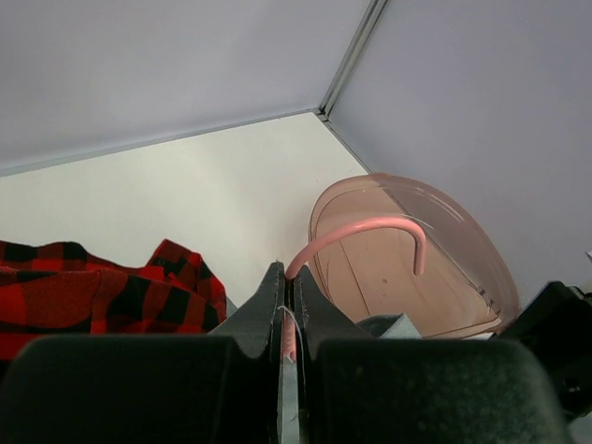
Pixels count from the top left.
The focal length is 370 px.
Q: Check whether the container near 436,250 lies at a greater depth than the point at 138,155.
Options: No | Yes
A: Yes
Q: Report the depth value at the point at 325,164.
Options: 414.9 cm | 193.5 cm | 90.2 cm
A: 90.2 cm
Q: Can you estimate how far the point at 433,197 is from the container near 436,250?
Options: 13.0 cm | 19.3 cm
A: 13.0 cm
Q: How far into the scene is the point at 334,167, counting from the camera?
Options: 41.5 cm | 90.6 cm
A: 90.6 cm
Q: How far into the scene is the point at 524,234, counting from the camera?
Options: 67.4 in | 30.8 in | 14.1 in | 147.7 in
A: 30.8 in
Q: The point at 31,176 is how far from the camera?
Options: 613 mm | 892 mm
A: 613 mm
